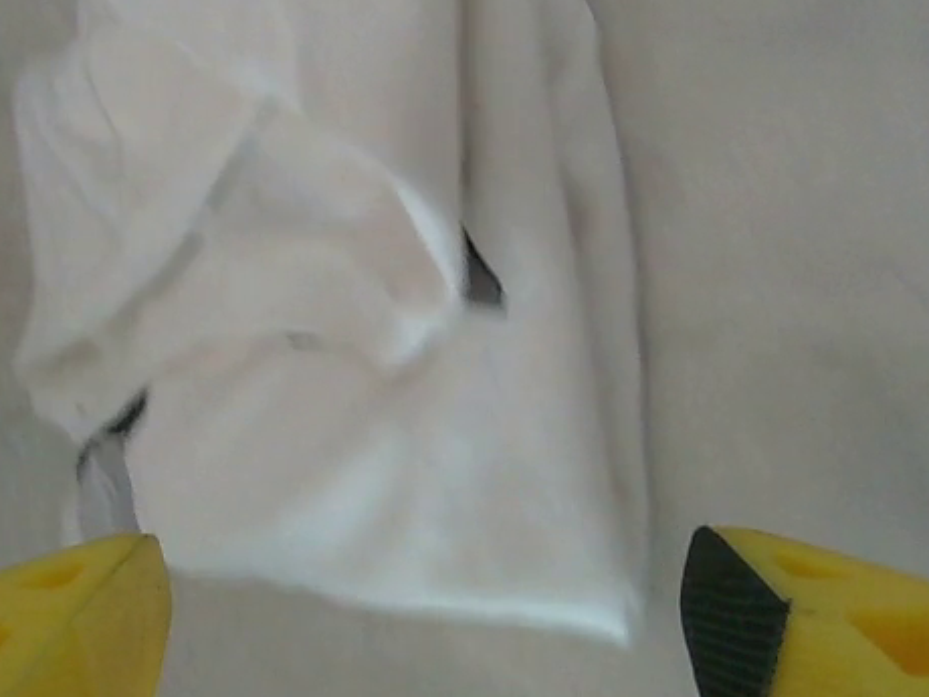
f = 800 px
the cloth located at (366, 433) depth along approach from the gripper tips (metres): 0.09
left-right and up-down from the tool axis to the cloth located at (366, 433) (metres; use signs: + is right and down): -0.01, 0.05
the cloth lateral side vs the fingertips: left
